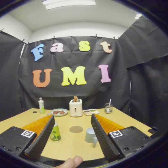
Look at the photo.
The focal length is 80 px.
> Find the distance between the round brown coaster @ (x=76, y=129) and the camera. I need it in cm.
42.2 cm.
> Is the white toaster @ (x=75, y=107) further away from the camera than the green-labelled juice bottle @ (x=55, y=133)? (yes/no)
Yes.
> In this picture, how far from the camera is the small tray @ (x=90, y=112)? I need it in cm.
76.3 cm.
